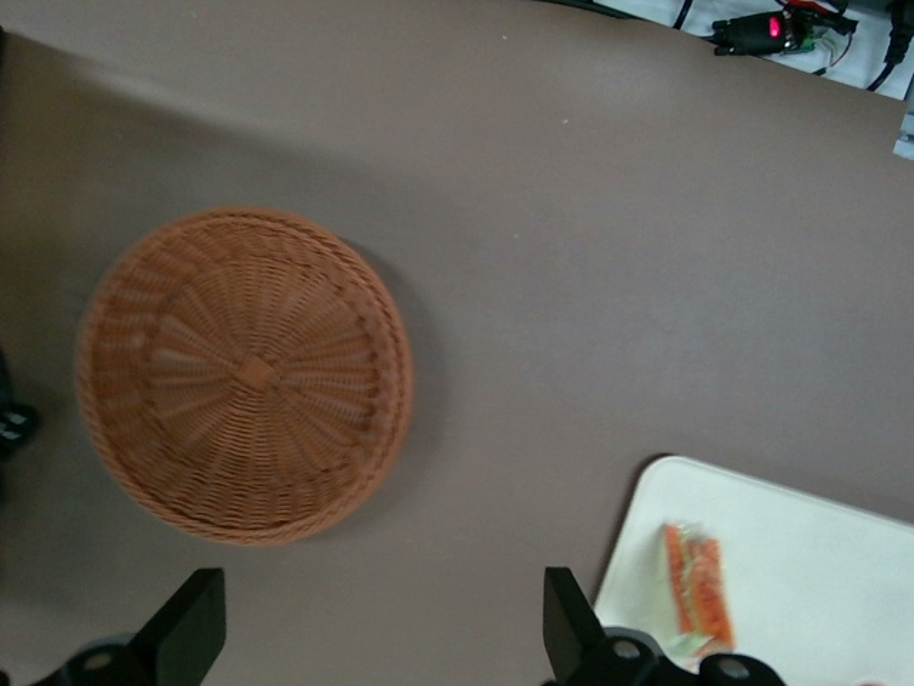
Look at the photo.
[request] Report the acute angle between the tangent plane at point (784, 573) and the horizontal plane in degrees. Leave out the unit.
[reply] 0
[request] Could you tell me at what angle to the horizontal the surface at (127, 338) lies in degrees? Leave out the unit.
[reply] 51
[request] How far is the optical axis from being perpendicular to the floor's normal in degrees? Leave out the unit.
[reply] 86
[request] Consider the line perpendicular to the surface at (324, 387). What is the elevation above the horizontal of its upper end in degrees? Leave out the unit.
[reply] 89
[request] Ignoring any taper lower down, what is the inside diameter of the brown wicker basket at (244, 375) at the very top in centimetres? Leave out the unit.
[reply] 27.5
